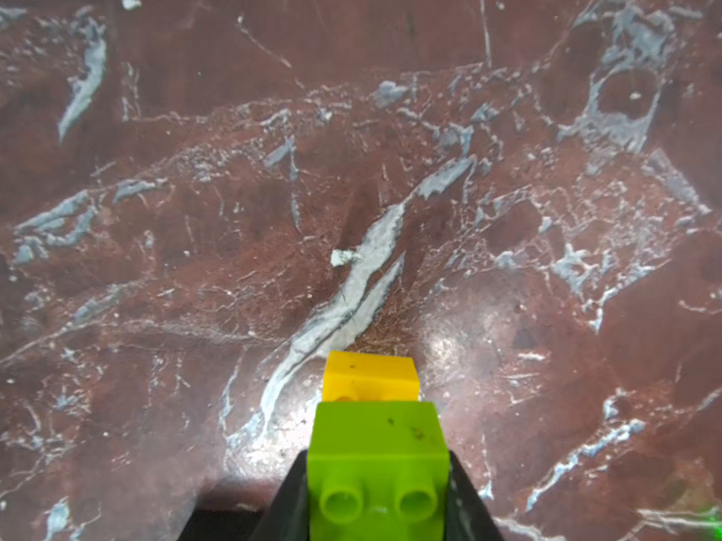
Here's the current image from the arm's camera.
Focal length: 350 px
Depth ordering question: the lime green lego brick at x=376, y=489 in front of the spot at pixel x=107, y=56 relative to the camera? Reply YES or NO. YES
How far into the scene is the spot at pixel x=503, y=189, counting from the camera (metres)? 0.121 metres or so.
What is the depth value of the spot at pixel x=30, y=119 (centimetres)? 12.0 centimetres, roughly.
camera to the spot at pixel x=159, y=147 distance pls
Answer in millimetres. Close to 121 millimetres.
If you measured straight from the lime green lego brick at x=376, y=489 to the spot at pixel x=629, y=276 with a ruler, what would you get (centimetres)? About 11.8 centimetres apart.
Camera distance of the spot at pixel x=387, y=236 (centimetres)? That's 12.5 centimetres.
